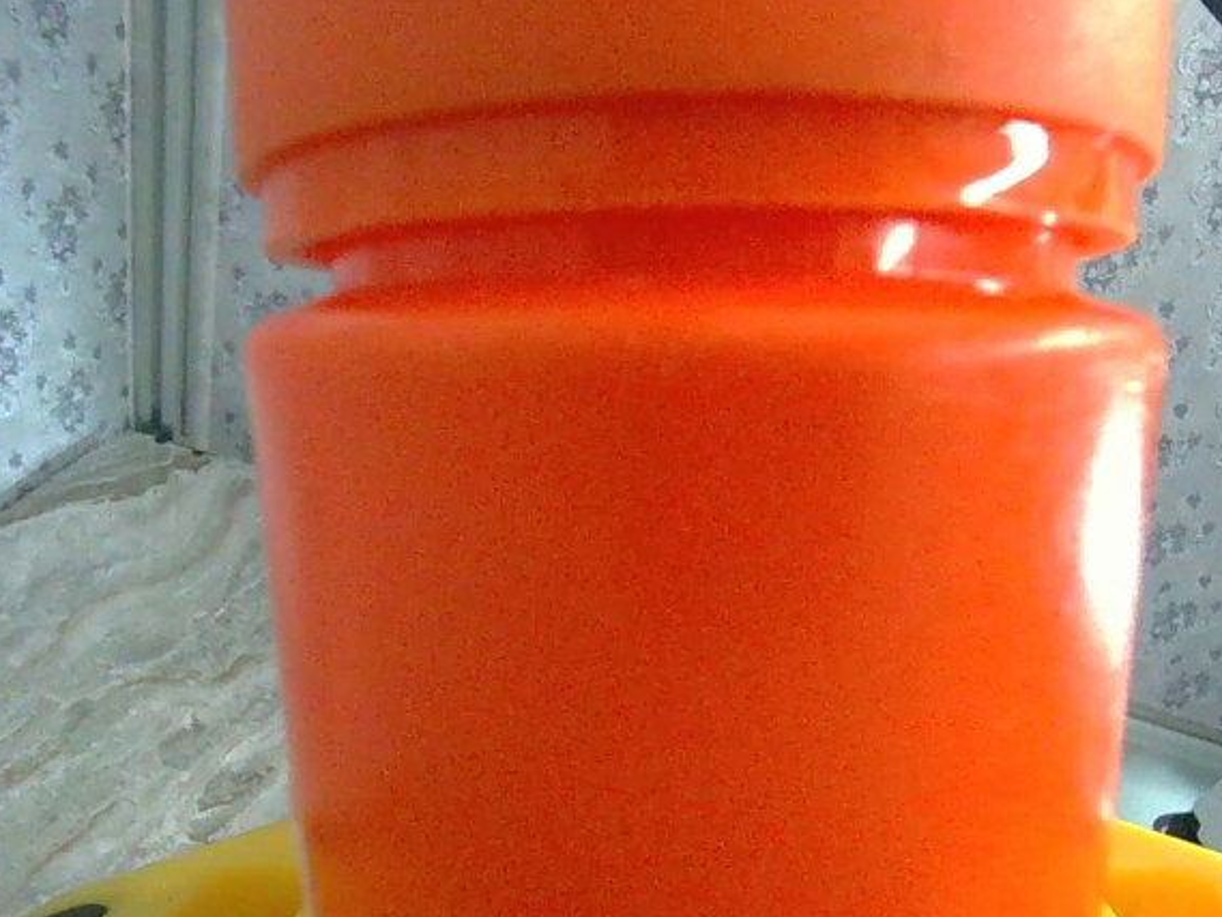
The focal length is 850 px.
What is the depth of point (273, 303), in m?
0.651
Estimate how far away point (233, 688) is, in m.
0.485
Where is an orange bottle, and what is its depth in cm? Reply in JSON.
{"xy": [707, 426], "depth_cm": 4.3}
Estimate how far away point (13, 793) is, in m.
0.398
